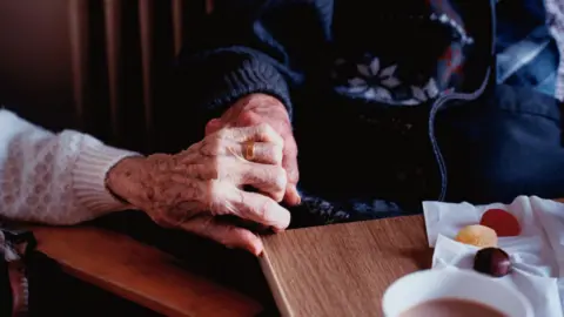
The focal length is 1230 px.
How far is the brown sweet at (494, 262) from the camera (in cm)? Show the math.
Edges: (473, 263), (511, 263)
Real span ≈ 2.7 cm
Apparent span = 511 - 473 = 38 px
Distance from the camera = focal length × real span / apparent span = 1230 × 2.7 / 38 = 87.4 cm
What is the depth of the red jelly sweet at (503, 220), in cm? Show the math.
Edges: (484, 211), (518, 234)
Real span ≈ 3.2 cm
Apparent span = √((518 - 484)² + (234 - 211)²) = 41 px
Distance from the camera = focal length × real span / apparent span = 1230 × 3.2 / 41 = 96.0 cm
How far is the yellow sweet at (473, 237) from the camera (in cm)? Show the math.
Edges: (459, 230), (497, 241)
Real span ≈ 3.0 cm
Apparent span = √((497 - 459)² + (241 - 230)²) = 40 px
Distance from the camera = focal length × real span / apparent span = 1230 × 3.0 / 40 = 92.2 cm
